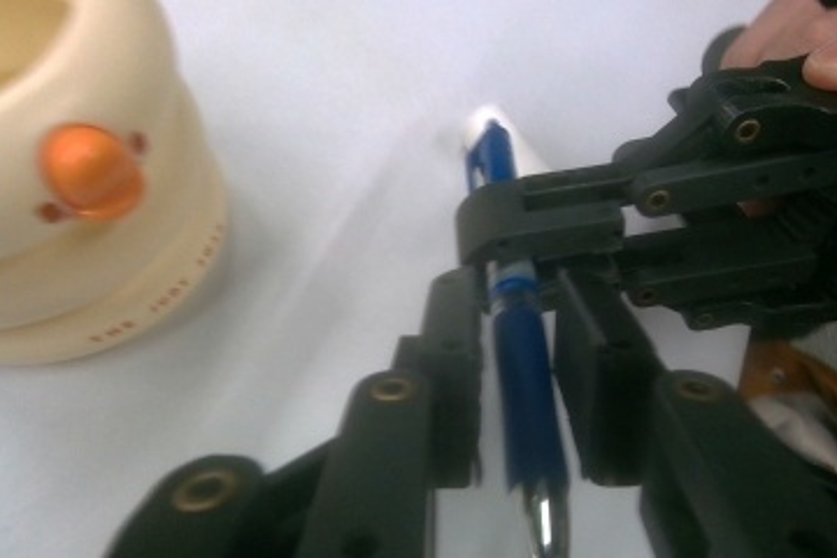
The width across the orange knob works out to 16 mm.
